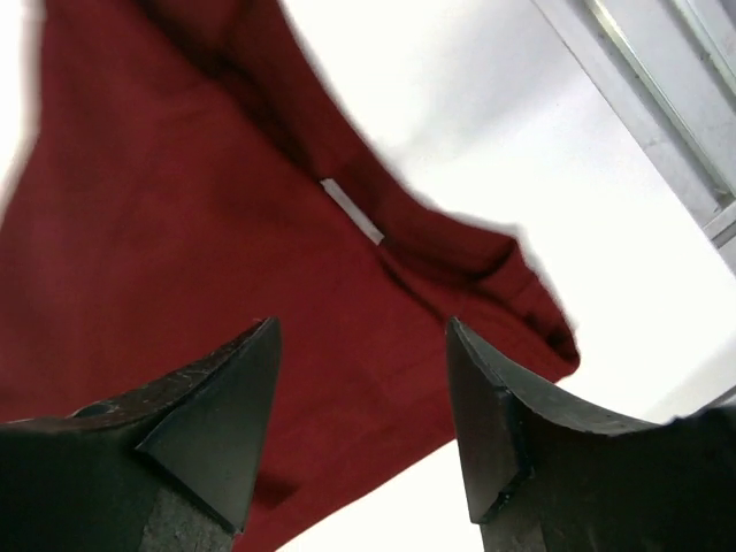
Question: so is the maroon cloth at (173, 221) left of the tool tip or what
Answer: Yes

Question: What is the forward (approach-axis) distance from the jaw tips to the maroon cloth at (173, 221) (centimeters)? Digits only.
Answer: 7.4

